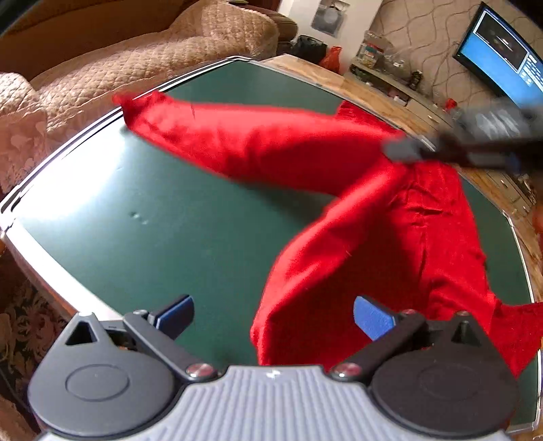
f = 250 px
Operator: Give the depth of the spot at pixel (273, 28) relative to the camera. (Unit: centimeters)
Robot: 94.9
Operator: Figure out whether the spot at pixel (470, 338) or the spot at pixel (276, 61) is nearer the camera.
Robot: spot at pixel (470, 338)
Operator: Would you say the spot at pixel (240, 196) sits under 40 centimeters away from the camera?
Robot: yes
Operator: Is the spot at pixel (67, 229) more distant from the camera than 8.4 centimeters?
Robot: yes
